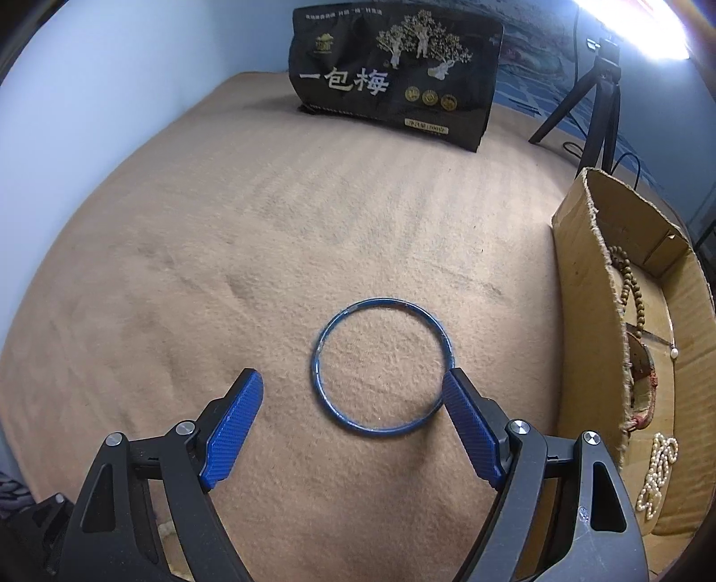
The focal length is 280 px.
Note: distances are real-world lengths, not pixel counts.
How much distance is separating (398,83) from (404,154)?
88 mm

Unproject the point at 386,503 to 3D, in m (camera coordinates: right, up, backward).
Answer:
(0.015, -0.094, -0.100)

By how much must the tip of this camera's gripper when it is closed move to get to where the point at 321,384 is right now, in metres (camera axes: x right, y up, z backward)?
(-0.016, -0.006, 0.000)

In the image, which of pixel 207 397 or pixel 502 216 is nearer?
pixel 207 397

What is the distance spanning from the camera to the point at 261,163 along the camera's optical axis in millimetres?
230

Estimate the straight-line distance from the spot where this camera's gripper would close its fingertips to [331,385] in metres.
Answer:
0.013

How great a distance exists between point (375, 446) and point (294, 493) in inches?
1.79

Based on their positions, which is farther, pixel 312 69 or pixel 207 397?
pixel 312 69

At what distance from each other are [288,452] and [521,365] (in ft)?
0.425

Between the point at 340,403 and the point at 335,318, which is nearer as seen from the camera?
the point at 340,403

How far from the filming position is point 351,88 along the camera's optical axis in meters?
0.242

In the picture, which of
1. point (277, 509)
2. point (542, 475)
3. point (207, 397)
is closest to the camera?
point (542, 475)

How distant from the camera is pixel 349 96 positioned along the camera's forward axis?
0.249 metres

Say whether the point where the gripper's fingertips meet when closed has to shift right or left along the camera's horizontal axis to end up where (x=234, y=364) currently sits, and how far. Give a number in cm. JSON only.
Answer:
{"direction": "left", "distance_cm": 6.5}

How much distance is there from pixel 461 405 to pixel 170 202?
0.281 metres

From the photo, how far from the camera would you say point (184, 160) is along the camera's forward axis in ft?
0.825

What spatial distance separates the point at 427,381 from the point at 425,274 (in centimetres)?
6.4

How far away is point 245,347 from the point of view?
0.466ft

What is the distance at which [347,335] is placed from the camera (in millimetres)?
142

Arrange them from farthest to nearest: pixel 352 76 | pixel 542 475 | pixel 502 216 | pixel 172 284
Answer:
pixel 352 76, pixel 502 216, pixel 172 284, pixel 542 475

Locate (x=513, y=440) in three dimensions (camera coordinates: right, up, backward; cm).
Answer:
(4.9, -4.4, -6.5)

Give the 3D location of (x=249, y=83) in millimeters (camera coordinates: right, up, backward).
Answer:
(-197, 408, -379)

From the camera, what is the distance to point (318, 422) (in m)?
0.121

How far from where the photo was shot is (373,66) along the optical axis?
21.4cm

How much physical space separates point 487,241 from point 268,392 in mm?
166

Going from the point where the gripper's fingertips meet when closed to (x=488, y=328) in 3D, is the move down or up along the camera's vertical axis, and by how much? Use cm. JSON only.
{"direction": "up", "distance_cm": 1.9}

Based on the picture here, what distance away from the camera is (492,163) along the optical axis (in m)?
0.227
